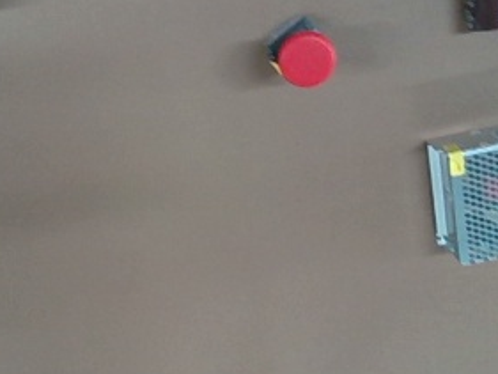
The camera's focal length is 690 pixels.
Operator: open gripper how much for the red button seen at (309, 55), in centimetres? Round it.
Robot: ~4cm
